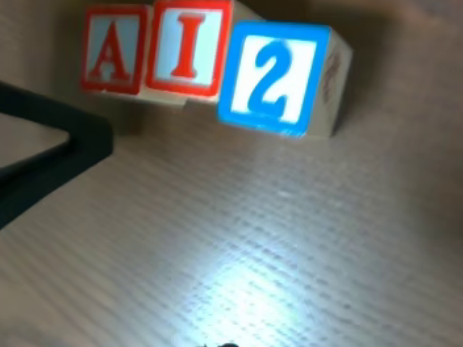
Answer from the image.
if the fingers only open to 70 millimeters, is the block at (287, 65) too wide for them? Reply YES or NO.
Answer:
NO
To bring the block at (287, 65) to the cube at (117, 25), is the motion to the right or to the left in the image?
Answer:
Left
